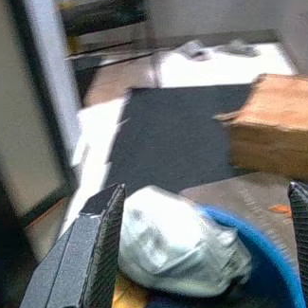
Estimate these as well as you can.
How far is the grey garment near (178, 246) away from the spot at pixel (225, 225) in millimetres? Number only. 87
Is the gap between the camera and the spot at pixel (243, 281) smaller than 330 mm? no
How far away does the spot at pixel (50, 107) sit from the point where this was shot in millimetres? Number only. 1196
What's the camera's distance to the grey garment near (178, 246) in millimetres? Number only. 475
